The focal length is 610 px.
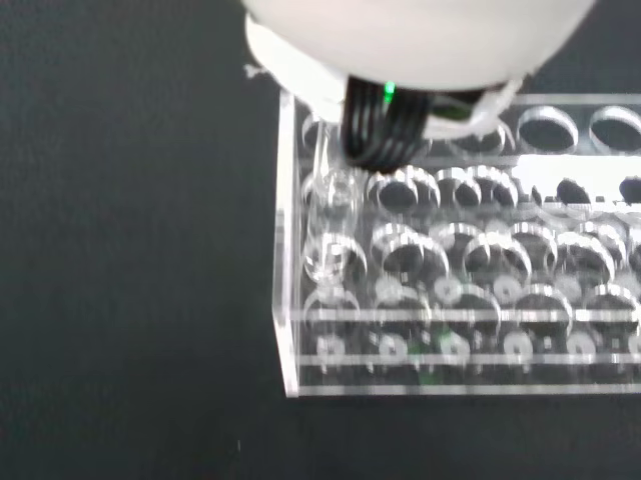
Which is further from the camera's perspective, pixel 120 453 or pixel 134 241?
pixel 134 241

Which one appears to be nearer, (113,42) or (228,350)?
(228,350)

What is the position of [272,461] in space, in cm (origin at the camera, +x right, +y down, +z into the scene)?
(-1.9, 8.5, 23.5)

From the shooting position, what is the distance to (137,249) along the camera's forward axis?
281 mm

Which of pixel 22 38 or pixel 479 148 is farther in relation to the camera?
pixel 22 38

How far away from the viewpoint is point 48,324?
0.858 feet

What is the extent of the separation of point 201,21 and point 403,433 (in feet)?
0.842

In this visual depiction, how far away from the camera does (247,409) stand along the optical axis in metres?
0.245

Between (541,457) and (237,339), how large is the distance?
0.129 metres

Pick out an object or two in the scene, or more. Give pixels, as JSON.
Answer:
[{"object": "clear plastic rack", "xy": [461, 299]}, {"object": "clear test tube", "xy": [335, 214]}]

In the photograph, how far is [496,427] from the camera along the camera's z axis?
0.244 m

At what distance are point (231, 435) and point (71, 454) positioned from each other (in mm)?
60

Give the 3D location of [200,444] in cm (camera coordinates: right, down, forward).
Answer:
(-4.7, 7.9, 23.8)

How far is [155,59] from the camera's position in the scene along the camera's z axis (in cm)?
34.2

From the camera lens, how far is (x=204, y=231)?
0.287m

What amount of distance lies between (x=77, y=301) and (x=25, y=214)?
55 millimetres

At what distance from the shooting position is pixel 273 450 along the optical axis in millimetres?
237

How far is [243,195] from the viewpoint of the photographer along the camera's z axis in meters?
0.297
